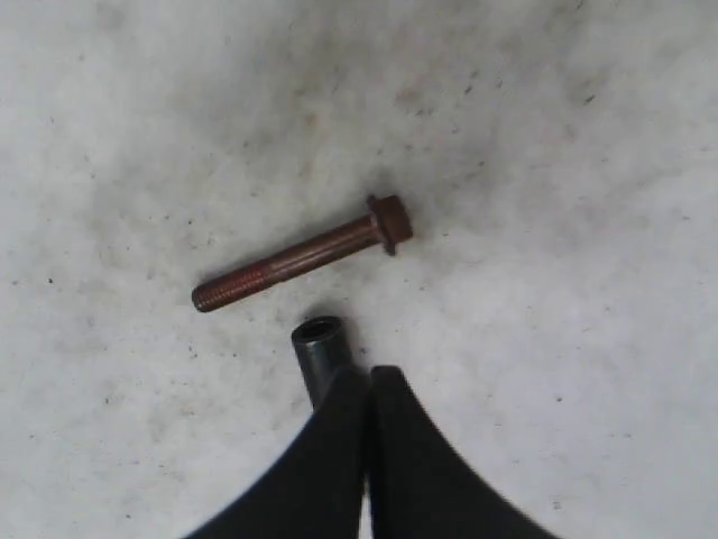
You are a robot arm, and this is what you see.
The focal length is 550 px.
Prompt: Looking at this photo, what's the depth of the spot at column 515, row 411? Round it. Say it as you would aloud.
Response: eight inches

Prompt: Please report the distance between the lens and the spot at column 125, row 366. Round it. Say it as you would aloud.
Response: eight inches

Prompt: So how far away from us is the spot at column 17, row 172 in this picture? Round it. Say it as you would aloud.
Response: seven inches

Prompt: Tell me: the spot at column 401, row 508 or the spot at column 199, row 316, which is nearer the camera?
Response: the spot at column 401, row 508

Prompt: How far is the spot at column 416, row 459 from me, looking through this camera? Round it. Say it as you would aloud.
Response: three inches

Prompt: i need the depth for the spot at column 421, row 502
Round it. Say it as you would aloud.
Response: three inches

